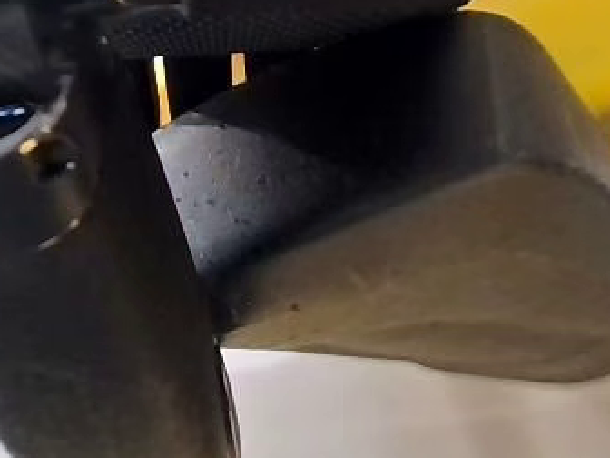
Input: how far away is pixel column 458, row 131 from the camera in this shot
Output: roughly 3.1 in
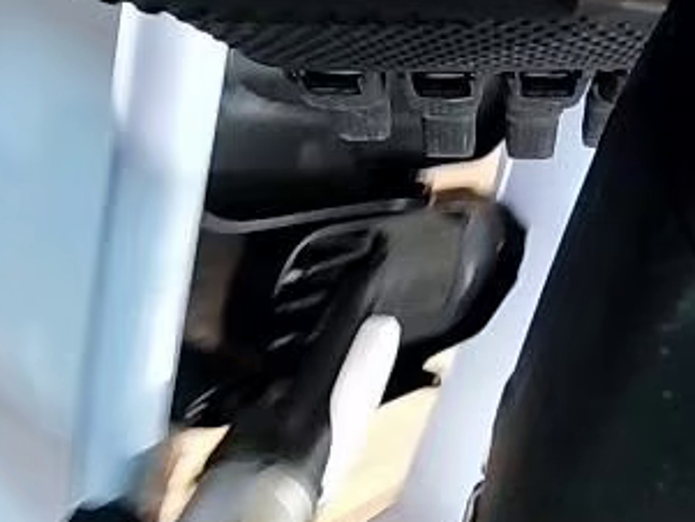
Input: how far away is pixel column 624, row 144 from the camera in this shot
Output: roughly 2.3 in
